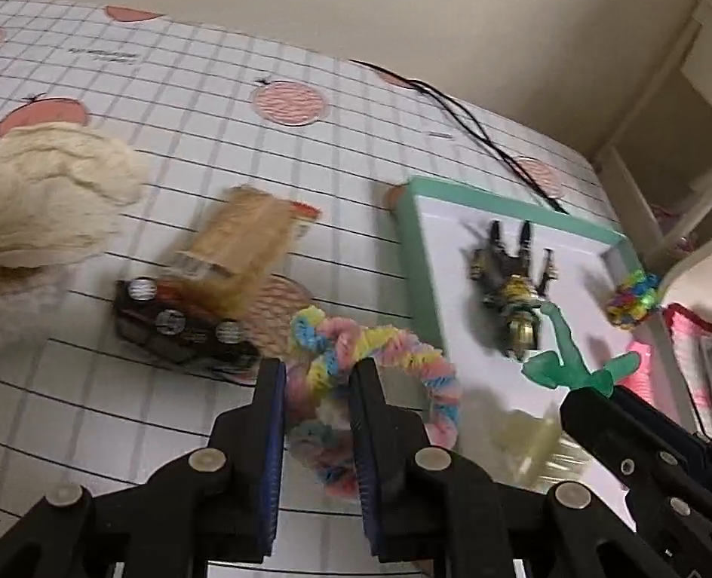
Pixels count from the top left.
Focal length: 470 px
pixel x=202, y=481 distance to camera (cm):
7.3
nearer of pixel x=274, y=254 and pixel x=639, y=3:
pixel x=274, y=254
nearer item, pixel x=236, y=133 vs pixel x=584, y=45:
pixel x=236, y=133
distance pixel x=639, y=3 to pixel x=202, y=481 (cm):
64.6
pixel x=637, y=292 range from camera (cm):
31.6
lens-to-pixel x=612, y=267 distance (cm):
38.1
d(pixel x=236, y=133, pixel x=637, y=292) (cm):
32.9
